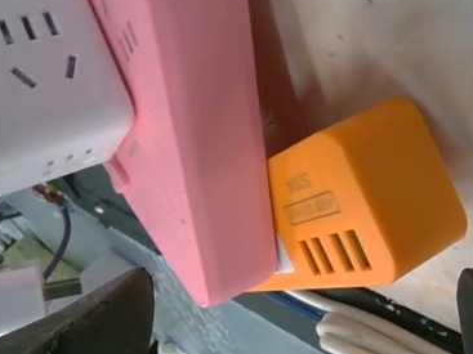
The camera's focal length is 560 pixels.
### With the gripper at the image centre, which of its sides is less likely to bump the orange power strip at pixel (367, 211), left or right?
Left.

### If the robot clears objects from left to right in the image, which does it pick first, the white plug at pixel (12, 92) or the orange power strip at pixel (367, 211)?
The white plug.

### Tapping the white plug at pixel (12, 92) on its left edge sends it which way, away from the centre or toward the centre of the image?
Toward the centre.

